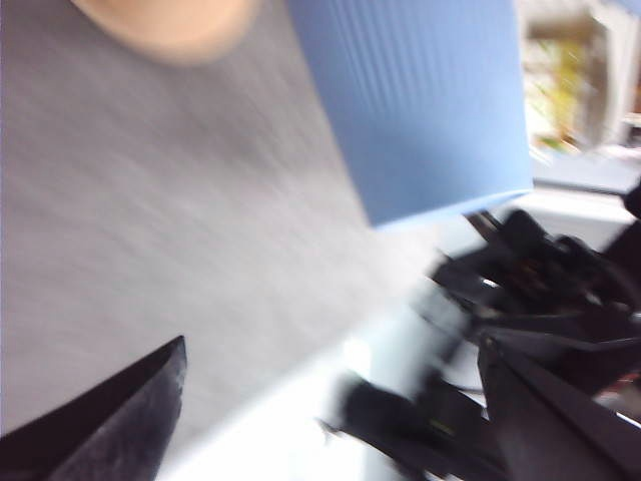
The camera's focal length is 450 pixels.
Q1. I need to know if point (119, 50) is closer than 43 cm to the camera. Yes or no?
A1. Yes

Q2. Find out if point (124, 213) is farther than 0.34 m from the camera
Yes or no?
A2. No

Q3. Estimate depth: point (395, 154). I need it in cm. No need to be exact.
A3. I'd say 14 cm.

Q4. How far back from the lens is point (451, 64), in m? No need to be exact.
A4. Depth: 0.13 m.

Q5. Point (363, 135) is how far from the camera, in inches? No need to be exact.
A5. It's 6 in away.

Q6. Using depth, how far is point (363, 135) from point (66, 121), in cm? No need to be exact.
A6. About 13 cm.

